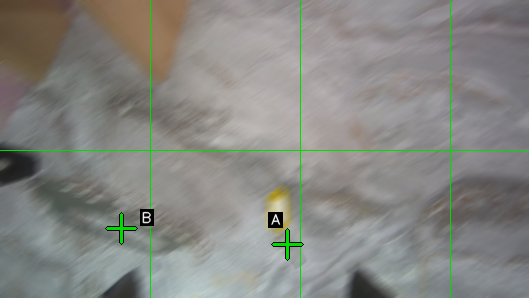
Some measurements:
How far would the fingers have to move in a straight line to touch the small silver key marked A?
17.5 cm.
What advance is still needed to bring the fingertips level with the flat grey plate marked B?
Estimated 19.6 cm.
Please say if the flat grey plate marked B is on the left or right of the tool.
Left, judging by the image.
